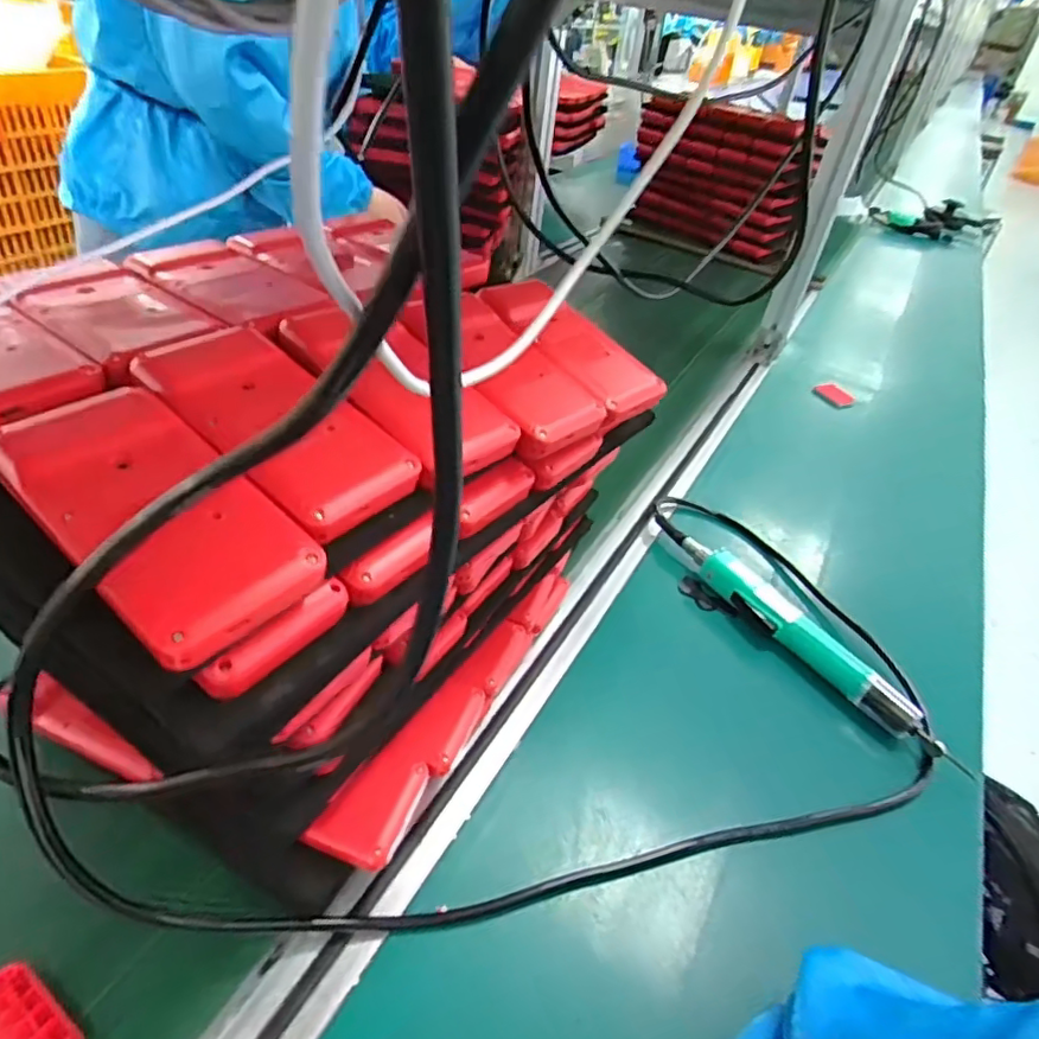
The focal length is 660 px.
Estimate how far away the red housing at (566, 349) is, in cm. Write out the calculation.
Edge pixels: (513, 284), (641, 414)
Real size ~ 11.0 cm
Size in pixels = sqrt((641 - 513)**2 + (414 - 284)**2) = 182 px
Depth = focal length * real size / size in pixels = 660 * 11.0 / 182 = 39.9 cm
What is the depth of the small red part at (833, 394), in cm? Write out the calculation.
Edge pixels: (816, 385), (852, 406)
Real size ~ 6.1 cm
Size in pixels = sqrt((852 - 816)**2 + (406 - 385)**2) = 42 px
Depth = focal length * real size / size in pixels = 660 * 6.1 / 42 = 95.9 cm
